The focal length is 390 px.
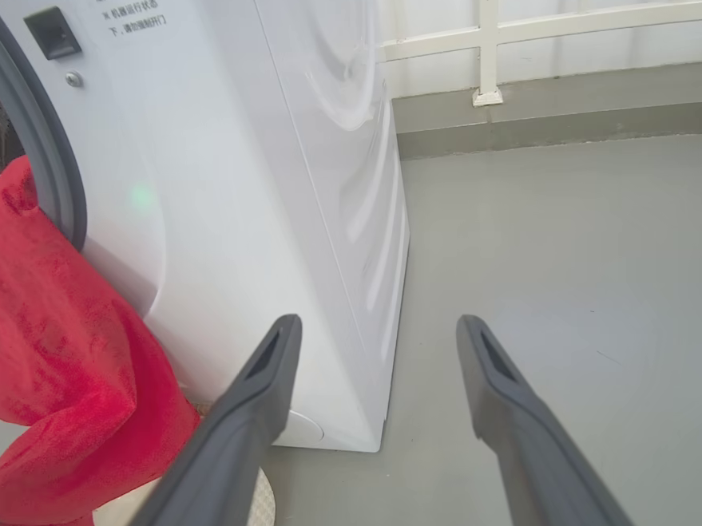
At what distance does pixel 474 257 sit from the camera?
25.16 inches

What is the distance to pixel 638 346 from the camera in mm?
459

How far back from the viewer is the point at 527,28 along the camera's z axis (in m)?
0.787

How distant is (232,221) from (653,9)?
97.7cm

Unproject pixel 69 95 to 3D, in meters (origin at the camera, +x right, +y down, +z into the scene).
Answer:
(-0.151, -0.090, 0.211)

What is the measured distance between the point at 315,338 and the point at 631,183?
2.321 ft

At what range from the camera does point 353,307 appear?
1.116 ft

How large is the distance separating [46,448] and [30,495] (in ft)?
0.118

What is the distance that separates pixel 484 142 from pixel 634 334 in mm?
527

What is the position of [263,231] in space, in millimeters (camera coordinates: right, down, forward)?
(-50, -18, 227)

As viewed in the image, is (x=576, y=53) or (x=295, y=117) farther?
(x=576, y=53)

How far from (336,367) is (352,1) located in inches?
12.65

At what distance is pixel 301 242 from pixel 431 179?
25.97 inches

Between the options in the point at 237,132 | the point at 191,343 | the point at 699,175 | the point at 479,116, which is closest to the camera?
the point at 237,132

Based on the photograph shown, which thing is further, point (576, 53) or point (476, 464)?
point (576, 53)

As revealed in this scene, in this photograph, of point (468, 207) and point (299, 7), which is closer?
point (299, 7)

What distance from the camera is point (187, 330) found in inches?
12.30

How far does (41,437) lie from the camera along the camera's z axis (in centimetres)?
26.7

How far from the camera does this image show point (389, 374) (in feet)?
1.582

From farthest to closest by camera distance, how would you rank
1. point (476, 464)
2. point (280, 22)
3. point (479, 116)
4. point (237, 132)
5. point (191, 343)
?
point (479, 116), point (476, 464), point (191, 343), point (280, 22), point (237, 132)

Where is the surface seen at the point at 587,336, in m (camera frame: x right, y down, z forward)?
(0.303, 0.095, 0.486)

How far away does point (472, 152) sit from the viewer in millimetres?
881

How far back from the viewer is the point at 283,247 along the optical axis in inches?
9.19
